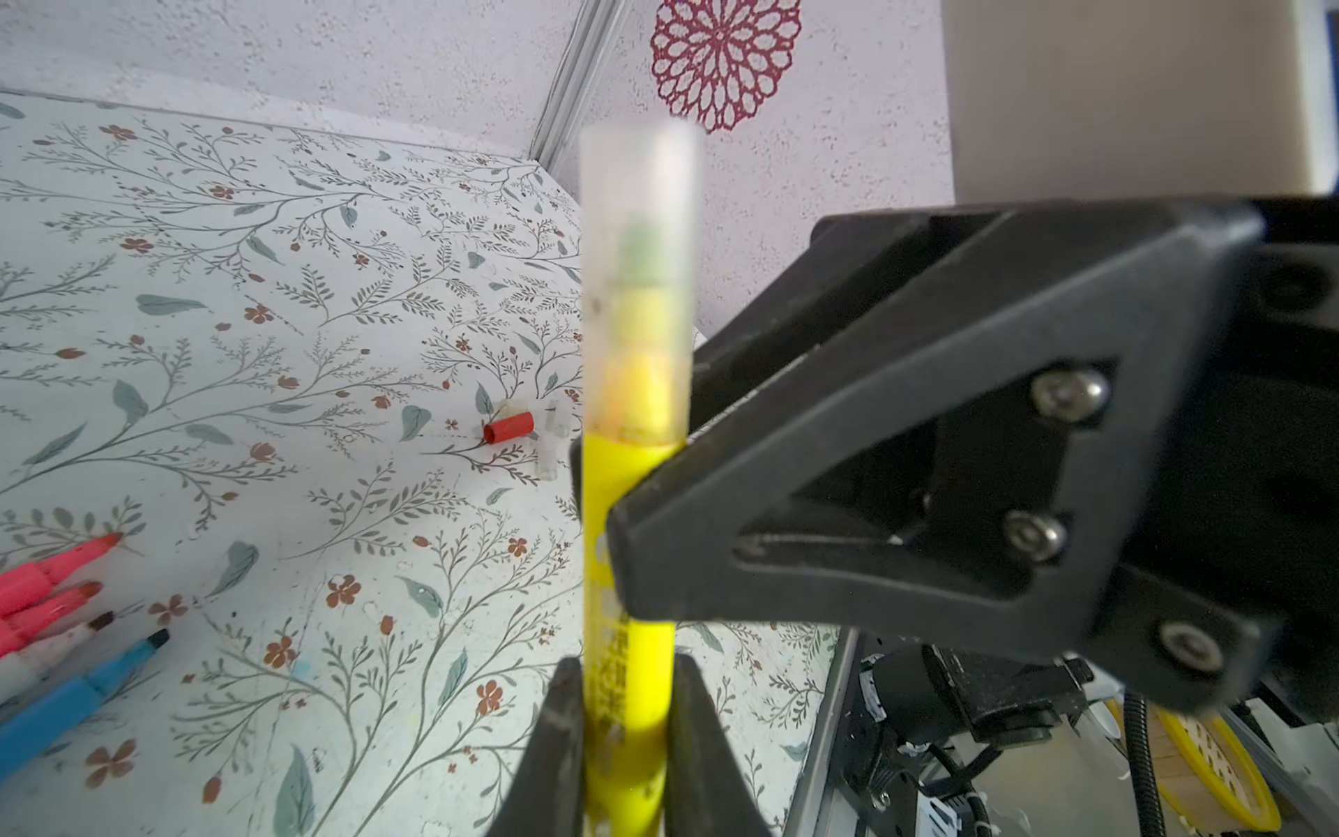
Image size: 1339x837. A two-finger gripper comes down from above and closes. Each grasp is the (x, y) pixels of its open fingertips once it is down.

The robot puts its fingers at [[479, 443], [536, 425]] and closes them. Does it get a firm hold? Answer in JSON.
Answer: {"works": true}

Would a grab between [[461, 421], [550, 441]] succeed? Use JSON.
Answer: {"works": false, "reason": "blocked"}

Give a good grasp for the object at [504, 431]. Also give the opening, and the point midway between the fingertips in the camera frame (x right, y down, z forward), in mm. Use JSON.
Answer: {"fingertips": [[499, 415], [518, 453]], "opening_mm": 36, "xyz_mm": [-98, 16, 376]}

